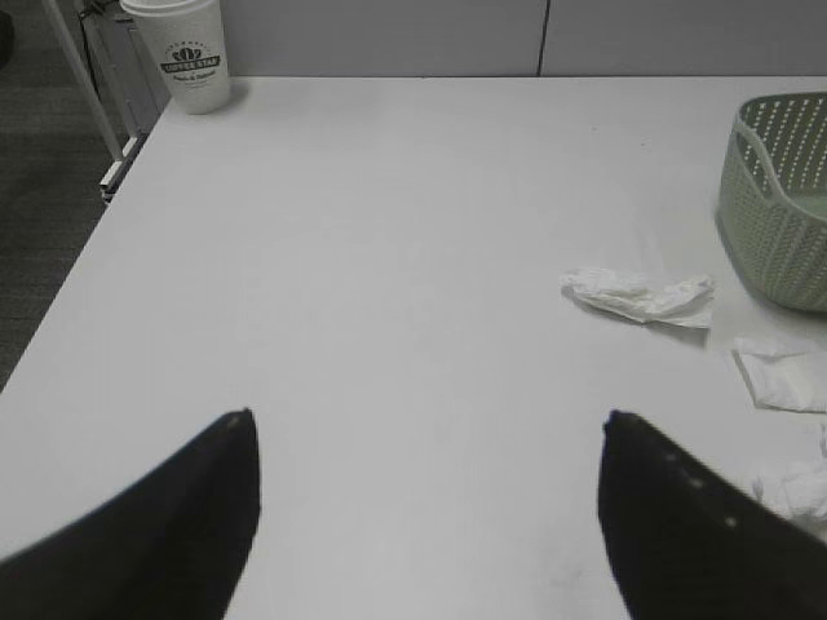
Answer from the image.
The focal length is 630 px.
Measured at the fingertips, my distance to the basket near (773, 180) is 38.2 centimeters.
